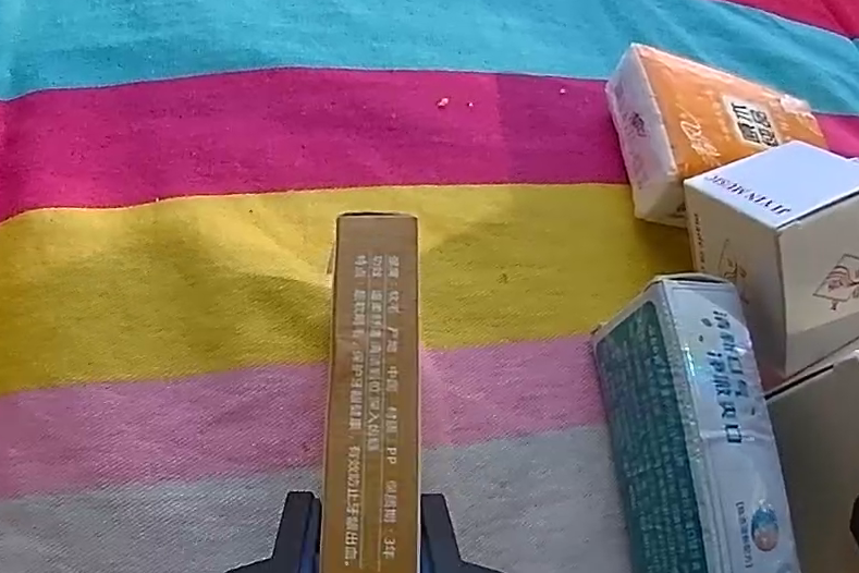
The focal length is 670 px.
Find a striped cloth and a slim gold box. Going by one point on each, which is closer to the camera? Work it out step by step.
Striped cloth: pixel (155, 41), depth ≈ 17.4 cm
Slim gold box: pixel (372, 390), depth ≈ 10.6 cm
Comparison: 10.6 < 17.4
Answer: slim gold box
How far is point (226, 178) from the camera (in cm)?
15.9
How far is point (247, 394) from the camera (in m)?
0.139
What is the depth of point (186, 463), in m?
0.130
